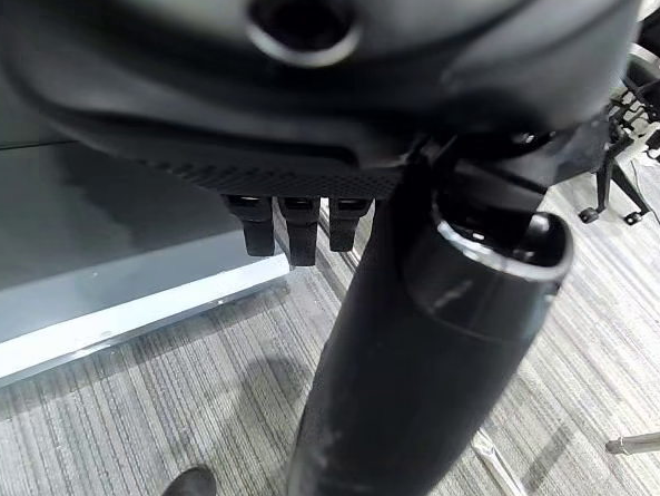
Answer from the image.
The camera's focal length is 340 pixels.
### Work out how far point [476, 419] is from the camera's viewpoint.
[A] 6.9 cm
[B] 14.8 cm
A

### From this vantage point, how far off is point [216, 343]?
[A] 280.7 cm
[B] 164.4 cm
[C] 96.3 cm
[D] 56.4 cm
D

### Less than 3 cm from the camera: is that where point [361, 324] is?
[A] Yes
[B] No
B

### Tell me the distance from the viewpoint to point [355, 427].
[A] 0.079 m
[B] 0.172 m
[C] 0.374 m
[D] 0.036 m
A

